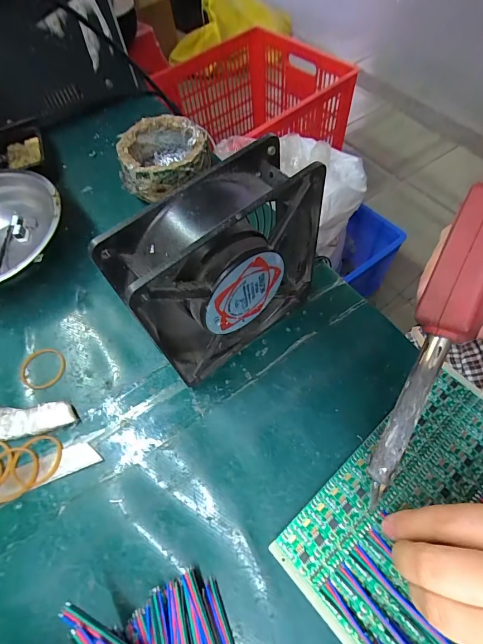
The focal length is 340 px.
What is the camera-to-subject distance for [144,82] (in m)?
0.391

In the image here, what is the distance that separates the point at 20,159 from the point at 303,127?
0.916 metres

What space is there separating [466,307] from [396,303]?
1.004 m

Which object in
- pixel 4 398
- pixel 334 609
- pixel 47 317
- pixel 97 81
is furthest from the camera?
pixel 97 81

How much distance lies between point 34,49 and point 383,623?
53.0cm

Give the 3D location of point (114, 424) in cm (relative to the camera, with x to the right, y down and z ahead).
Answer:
(-8.8, 7.1, 23.6)

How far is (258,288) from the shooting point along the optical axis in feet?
0.686

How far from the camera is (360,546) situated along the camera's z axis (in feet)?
0.627

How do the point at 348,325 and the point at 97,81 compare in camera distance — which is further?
the point at 97,81

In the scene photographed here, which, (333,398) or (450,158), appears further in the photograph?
(450,158)

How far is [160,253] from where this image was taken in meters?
0.165

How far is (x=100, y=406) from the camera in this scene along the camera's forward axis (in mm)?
243

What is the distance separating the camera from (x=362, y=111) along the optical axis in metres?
1.648

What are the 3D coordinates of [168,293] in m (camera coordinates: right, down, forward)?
(-0.034, -0.013, 0.158)

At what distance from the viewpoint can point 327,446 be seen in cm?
22.0

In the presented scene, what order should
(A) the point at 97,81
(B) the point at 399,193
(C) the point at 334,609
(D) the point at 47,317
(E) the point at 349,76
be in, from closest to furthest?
(C) the point at 334,609 → (D) the point at 47,317 → (A) the point at 97,81 → (E) the point at 349,76 → (B) the point at 399,193

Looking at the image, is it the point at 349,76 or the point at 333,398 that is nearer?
the point at 333,398

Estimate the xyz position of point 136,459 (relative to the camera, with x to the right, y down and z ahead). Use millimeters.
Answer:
(-69, 90, 223)

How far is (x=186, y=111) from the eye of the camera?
3.924ft

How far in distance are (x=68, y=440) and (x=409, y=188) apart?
1582 mm

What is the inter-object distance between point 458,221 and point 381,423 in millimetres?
127

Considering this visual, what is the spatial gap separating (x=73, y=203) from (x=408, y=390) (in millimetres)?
339

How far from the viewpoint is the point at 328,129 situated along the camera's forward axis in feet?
3.880
